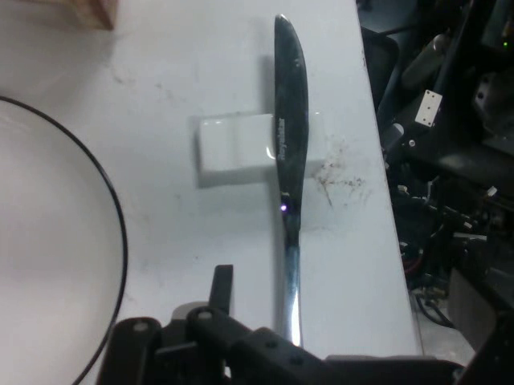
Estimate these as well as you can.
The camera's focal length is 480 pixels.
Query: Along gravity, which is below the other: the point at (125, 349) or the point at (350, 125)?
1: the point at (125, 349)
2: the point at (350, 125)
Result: 2
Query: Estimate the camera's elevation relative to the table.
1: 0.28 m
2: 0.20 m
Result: 1
